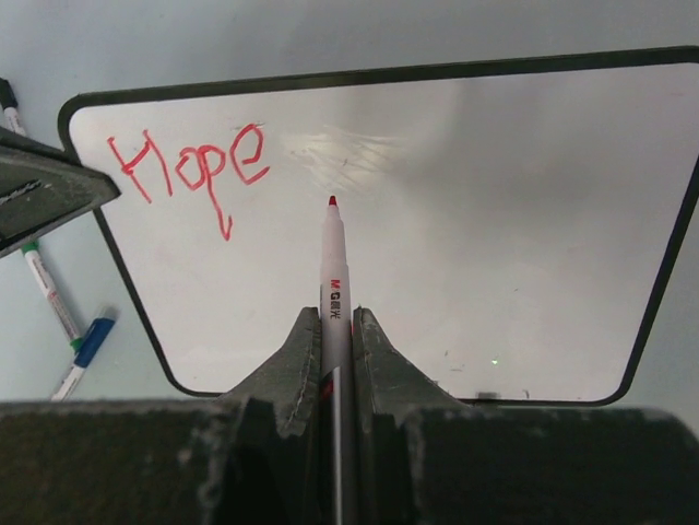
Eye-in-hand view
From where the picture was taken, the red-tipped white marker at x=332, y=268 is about six inches away.
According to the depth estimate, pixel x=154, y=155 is nine inches from the camera.
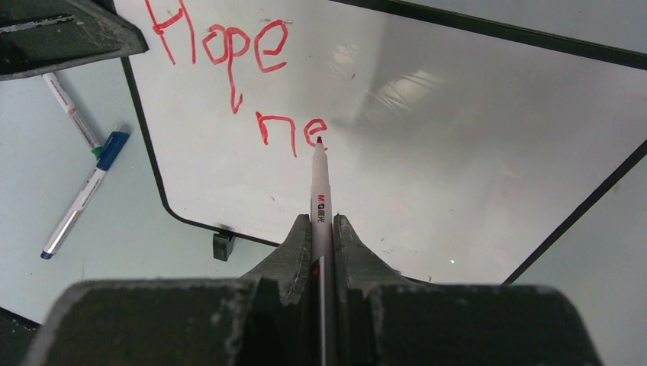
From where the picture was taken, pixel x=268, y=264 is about four inches away.
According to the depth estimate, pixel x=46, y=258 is twelve inches from the camera.
